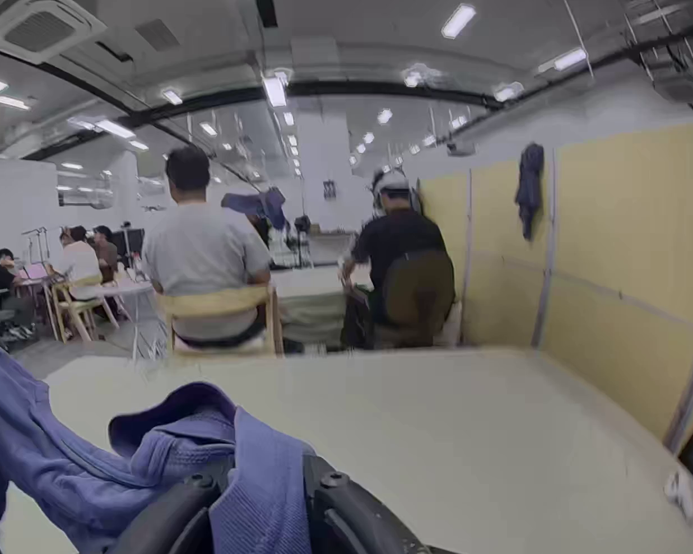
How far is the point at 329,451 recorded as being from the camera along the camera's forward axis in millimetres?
615

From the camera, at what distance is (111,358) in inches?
40.87

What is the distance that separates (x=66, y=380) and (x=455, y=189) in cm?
295.1

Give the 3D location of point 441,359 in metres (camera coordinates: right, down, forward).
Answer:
(0.352, 0.283, 1.103)

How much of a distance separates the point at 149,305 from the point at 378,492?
1888 millimetres

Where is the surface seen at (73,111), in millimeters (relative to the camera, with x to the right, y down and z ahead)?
(-5749, -4138, 4727)

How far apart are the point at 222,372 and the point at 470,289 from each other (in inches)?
80.04

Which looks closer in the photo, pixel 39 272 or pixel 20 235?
pixel 39 272

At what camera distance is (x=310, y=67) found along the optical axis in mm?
5854

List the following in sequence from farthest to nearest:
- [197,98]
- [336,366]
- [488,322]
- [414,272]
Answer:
[197,98] → [488,322] → [414,272] → [336,366]

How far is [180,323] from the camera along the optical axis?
126.5 cm

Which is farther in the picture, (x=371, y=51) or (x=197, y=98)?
(x=371, y=51)

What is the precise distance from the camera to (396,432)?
27.18 inches

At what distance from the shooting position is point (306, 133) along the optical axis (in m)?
6.303

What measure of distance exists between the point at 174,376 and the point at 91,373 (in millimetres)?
381

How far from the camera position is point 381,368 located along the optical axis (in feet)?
3.404

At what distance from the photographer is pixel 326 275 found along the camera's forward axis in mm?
2690

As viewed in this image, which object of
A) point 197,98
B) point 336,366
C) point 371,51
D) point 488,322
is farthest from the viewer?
point 371,51

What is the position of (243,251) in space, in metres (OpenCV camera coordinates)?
(-0.402, -0.109, 1.216)

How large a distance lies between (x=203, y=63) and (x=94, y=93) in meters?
2.481

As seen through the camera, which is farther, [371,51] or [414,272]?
[371,51]

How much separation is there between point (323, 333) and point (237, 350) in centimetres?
89.5

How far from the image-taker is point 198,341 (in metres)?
1.287
